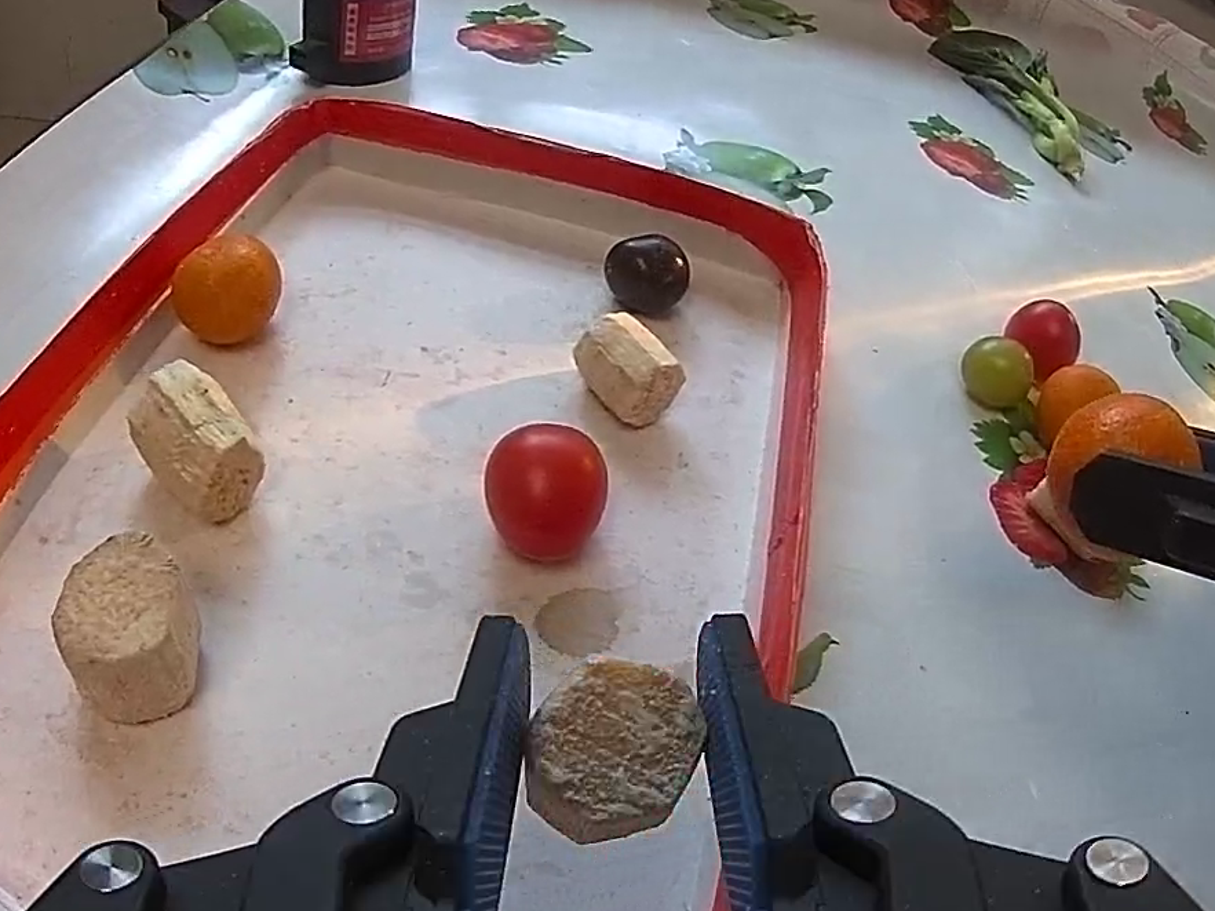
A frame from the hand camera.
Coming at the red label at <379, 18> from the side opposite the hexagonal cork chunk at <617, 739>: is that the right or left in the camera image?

Left.

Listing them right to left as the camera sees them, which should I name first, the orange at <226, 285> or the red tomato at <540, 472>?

The red tomato.

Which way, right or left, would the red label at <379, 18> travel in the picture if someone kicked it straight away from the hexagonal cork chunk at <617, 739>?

Left.

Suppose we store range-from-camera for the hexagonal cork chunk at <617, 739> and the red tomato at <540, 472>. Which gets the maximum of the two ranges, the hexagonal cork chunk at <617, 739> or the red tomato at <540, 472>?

The red tomato.

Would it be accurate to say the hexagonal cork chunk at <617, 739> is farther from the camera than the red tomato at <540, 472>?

No.

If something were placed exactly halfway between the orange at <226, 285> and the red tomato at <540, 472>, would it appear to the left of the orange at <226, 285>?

No.

